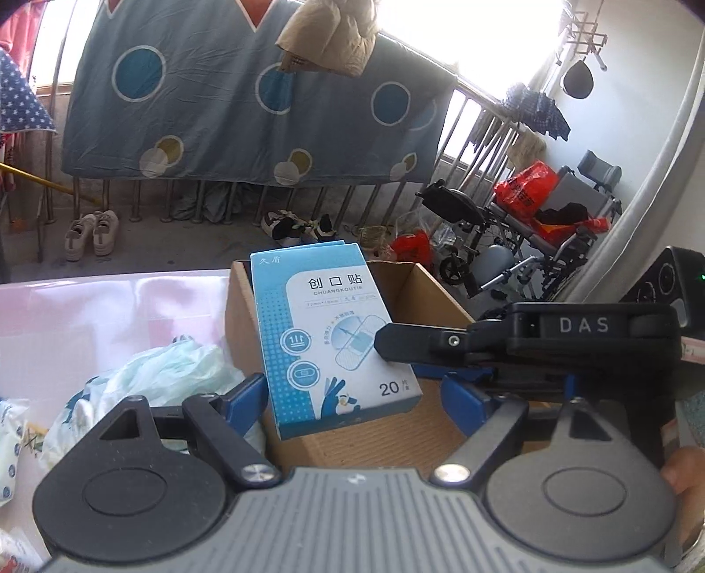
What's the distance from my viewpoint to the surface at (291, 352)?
Approximately 5 inches.
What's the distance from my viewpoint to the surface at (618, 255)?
Approximately 40 inches.
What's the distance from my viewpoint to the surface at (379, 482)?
Approximately 2 inches.
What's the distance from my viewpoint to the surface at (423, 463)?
Approximately 14 inches.
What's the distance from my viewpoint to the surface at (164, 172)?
Approximately 43 inches.
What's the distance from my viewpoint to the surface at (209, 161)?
Approximately 45 inches.
